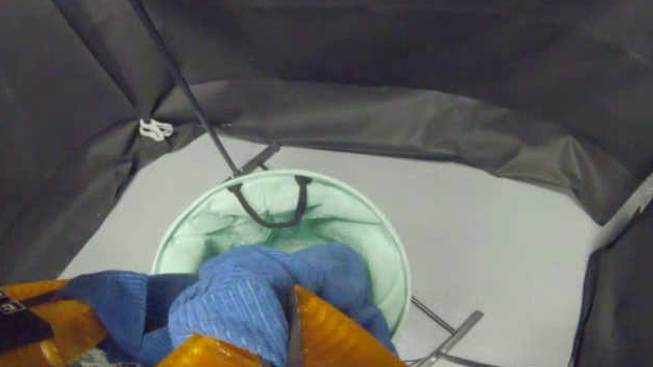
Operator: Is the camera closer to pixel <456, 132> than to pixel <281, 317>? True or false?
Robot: False
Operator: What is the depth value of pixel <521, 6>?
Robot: 20.2in
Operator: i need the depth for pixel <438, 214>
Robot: 40.7in
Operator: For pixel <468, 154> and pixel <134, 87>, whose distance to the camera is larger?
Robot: Pixel <468, 154>
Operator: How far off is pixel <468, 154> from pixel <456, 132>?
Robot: 4.6in
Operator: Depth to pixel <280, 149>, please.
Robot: 45.8in
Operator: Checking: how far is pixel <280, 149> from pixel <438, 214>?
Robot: 23.4in
